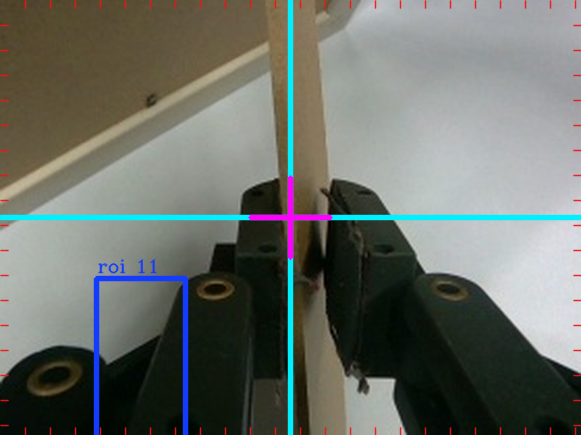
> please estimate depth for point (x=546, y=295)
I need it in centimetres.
17.8 cm
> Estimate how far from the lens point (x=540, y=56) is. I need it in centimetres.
24.6 cm
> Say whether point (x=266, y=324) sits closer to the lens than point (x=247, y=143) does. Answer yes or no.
yes
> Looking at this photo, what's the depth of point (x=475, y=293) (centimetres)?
7.3 cm
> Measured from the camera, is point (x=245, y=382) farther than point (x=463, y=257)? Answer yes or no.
no
